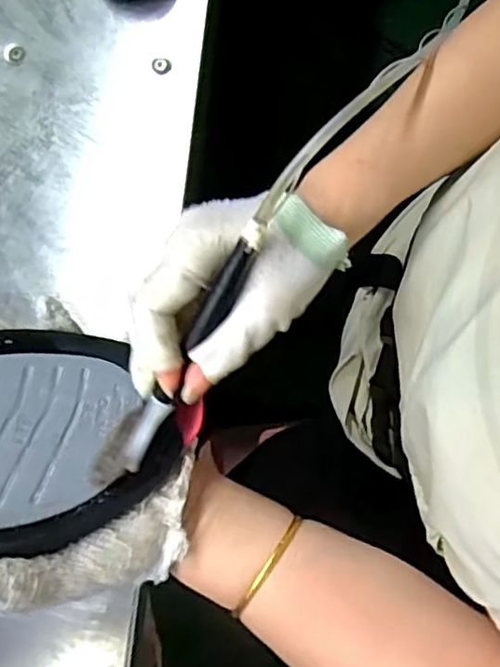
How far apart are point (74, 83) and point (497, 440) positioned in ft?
1.552

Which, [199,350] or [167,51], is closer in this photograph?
[199,350]

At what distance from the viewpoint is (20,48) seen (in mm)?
548

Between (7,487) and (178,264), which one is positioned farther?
(7,487)

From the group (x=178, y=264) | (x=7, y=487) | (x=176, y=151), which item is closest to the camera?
(x=178, y=264)

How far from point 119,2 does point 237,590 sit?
48.7cm

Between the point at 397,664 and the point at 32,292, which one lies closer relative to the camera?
the point at 397,664

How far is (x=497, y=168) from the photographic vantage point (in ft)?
0.910

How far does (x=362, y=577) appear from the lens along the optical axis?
384 millimetres

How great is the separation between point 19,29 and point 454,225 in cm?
46.2

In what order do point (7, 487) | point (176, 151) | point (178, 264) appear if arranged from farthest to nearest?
1. point (176, 151)
2. point (7, 487)
3. point (178, 264)

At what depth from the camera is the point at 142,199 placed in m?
0.540

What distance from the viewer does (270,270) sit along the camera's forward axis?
0.308 metres

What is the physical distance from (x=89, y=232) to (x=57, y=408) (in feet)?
0.734

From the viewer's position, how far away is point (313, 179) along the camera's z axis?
0.318 meters

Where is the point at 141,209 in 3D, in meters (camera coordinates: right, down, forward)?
(-0.094, -0.115, 0.542)

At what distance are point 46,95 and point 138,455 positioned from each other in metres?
0.364

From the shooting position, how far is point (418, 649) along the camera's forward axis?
358mm

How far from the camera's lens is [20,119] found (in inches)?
21.62

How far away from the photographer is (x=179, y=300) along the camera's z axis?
12.03 inches

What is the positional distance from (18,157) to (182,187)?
15.0 centimetres

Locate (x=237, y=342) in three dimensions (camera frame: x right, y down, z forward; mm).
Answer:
(-5, 0, 313)

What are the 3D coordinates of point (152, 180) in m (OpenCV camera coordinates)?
(-0.086, -0.141, 0.537)
